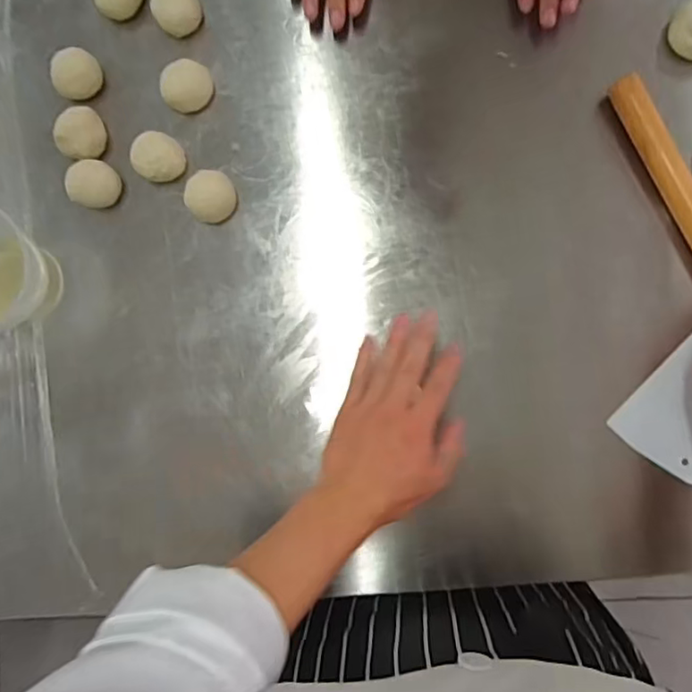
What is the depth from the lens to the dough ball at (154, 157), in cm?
54.9
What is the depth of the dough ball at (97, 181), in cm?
55.3
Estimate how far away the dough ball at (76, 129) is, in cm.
55.8
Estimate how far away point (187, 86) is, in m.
0.539
